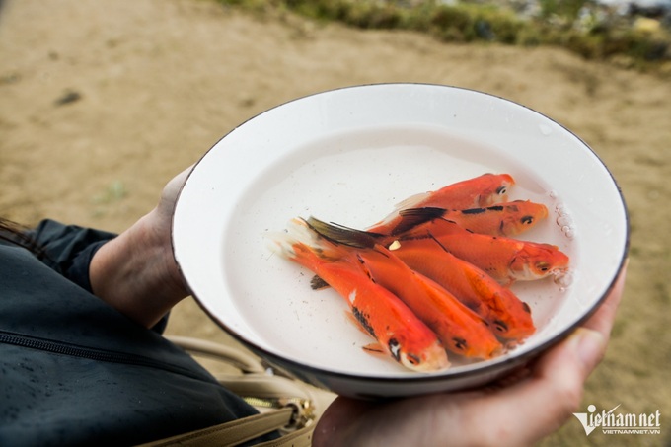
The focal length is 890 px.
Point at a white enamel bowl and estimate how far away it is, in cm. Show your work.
Pixel: (362, 190)
Edges: (173, 242), (619, 194)
Size in the image = sqrt((619 - 173)^2 + (242 - 194)^2) = 449 px
Actual size ≈ 26.0 cm
Distance = focal length * actual size / size in the image = 890 * 26.0 / 449 = 51.5 cm
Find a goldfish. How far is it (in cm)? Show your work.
Pixel: (416, 294)
Edges: (312, 217), (495, 353)
Size in the image = sqrt((495 - 312)^2 + (353 - 217)^2) = 228 px
Actual size ≈ 12.0 cm
Distance = focal length * actual size / size in the image = 890 * 12.0 / 228 = 46.8 cm
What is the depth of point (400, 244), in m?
0.500
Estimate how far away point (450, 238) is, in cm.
49.6
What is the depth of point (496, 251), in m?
0.480
